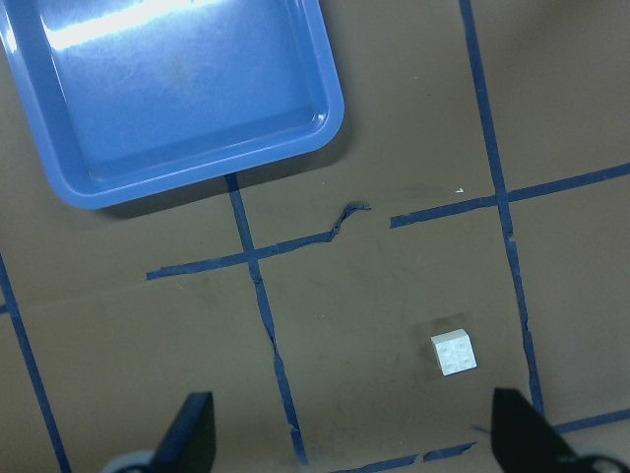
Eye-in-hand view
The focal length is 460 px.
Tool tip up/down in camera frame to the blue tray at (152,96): up
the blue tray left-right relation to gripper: left
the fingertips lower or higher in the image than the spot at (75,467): higher
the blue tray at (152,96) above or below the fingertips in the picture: above
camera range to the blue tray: 41.5cm
